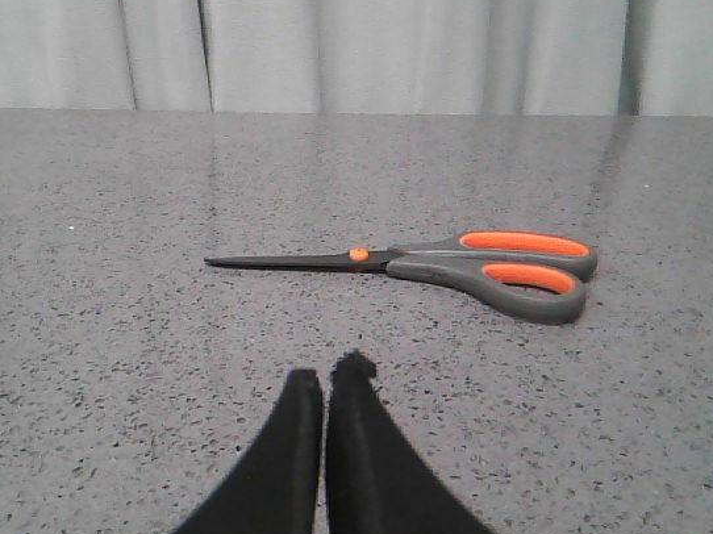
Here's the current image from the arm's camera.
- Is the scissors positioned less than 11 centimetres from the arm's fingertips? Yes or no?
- No
